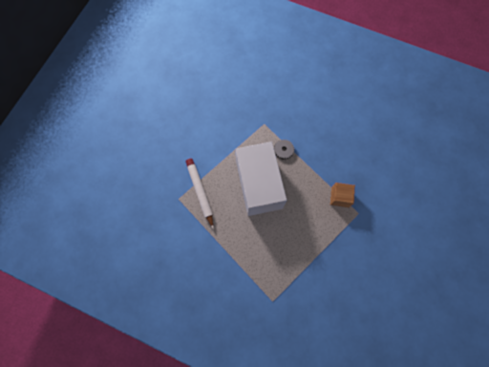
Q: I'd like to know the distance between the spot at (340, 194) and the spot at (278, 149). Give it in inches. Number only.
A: 5.9
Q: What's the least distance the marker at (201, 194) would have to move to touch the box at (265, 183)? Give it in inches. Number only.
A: 2.5
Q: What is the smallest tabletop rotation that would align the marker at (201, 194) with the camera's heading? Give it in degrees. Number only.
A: 21
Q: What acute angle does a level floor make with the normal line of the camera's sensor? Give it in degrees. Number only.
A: 74
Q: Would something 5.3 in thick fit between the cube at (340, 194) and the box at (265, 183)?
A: nope
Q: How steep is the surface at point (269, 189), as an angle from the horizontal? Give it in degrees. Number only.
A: 0
